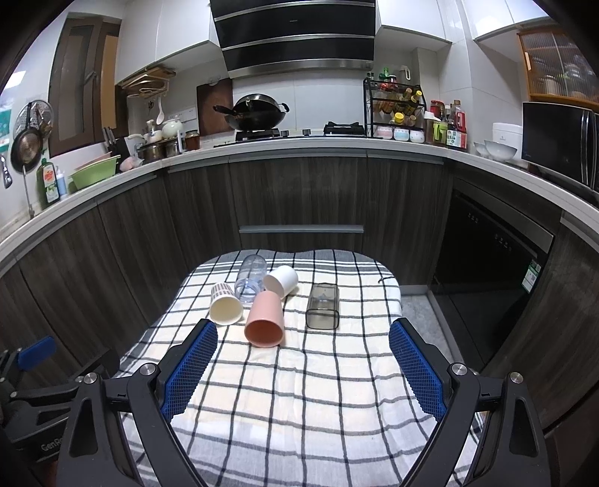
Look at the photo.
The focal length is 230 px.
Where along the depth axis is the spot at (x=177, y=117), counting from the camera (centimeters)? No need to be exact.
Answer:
122 centimeters or so.
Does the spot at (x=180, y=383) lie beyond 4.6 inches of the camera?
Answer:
no
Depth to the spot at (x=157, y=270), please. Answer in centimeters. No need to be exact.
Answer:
97 centimeters from the camera.
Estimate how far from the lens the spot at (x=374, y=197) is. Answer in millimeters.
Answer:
It's roughly 944 millimeters from the lens.
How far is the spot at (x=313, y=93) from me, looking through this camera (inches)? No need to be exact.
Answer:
Somewhere near 46 inches.
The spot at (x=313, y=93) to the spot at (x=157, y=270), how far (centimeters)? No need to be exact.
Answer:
Looks like 136 centimeters.
